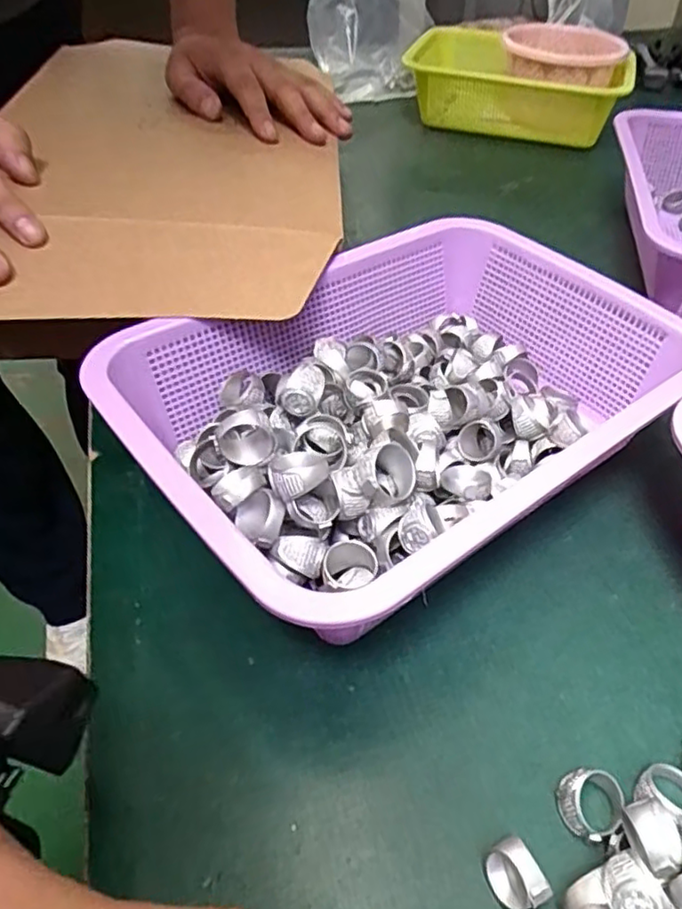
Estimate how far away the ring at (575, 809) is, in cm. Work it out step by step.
Edge pixels: (591, 768), (591, 843)
Real span ≈ 3.1 cm
Span in pixels = 843 - 768 = 75 px
Focal length ≈ 650 px
Distance from the camera = focal length * real span / span in pixels = 650 * 3.1 / 75 = 26.9 cm
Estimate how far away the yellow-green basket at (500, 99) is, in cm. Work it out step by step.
Edge pixels: (402, 59), (633, 91)
Real span ≈ 29.5 cm
Span in pixels = sqrt((633 - 402)^2 + (91 - 59)^2) = 233 px
Distance from the camera = focal length * real span / span in pixels = 650 * 29.5 / 233 = 82.3 cm
